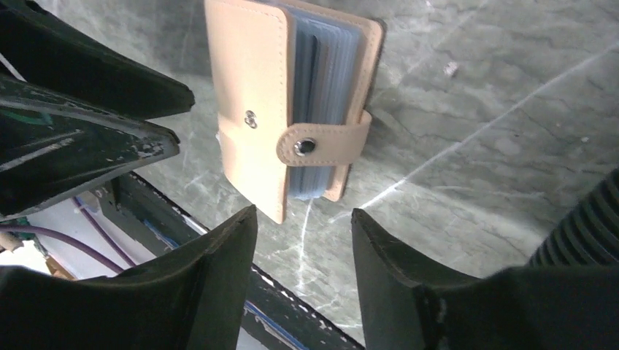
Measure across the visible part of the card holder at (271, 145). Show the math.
Actual size ≈ 7.7 cm
Edges: (219, 111), (366, 111)
Size in the image = 366 - 219 = 147 px
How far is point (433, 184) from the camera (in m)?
0.161
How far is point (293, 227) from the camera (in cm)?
23.6
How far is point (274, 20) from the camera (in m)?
0.117
